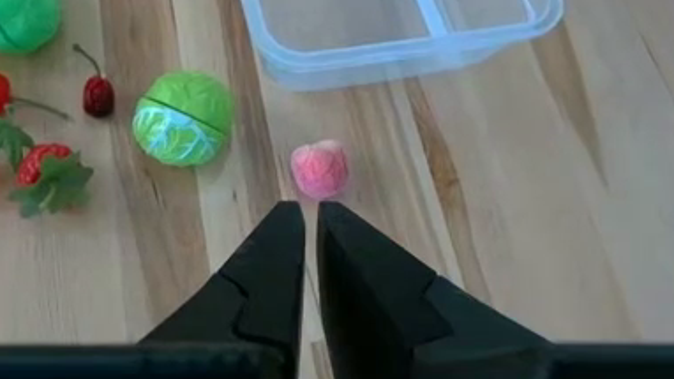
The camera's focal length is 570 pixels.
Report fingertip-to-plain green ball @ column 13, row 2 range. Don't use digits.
two hundred fifty-five millimetres
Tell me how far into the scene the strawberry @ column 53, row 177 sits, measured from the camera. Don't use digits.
two hundred eighty-four millimetres
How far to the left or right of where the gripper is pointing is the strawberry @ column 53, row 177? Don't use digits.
one hundred seventeen millimetres to the left
